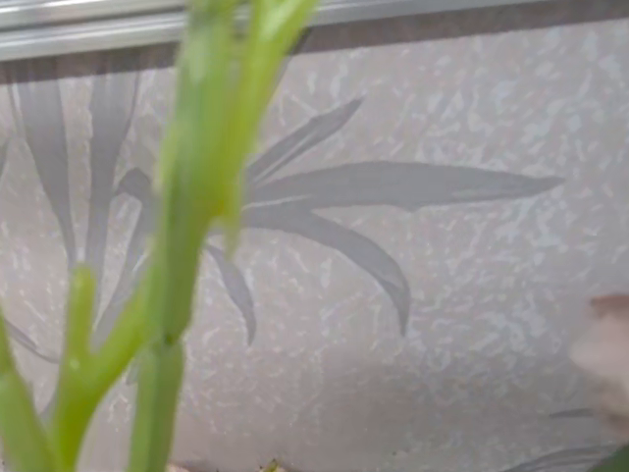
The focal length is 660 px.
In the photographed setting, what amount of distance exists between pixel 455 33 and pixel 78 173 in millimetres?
271

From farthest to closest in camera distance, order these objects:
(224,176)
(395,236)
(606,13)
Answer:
(395,236)
(606,13)
(224,176)

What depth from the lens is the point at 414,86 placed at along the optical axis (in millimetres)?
522

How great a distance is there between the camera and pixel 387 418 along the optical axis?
632 millimetres

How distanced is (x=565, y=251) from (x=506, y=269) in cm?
4.0

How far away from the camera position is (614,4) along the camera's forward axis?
1.714 ft

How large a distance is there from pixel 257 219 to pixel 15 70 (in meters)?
0.21

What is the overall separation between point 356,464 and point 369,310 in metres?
0.15

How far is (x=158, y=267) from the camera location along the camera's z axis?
0.216ft

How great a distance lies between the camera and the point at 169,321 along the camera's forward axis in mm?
66

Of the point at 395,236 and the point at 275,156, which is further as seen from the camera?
the point at 395,236

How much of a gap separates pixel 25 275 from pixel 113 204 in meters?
0.10

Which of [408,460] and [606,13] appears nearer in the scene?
[606,13]

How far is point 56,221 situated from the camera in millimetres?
513

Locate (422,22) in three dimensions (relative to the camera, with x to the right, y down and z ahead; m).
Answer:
(0.060, -0.125, 0.505)

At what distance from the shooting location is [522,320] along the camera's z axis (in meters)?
0.61

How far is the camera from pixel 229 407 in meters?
0.60

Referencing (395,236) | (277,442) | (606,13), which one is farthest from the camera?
(277,442)

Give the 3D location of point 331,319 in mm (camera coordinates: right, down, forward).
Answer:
(10, 67, 587)

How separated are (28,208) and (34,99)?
3.18 inches

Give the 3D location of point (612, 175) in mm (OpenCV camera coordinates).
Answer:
(196, -32, 572)

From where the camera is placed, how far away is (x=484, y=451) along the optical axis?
655 millimetres

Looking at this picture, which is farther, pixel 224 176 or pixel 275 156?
pixel 275 156
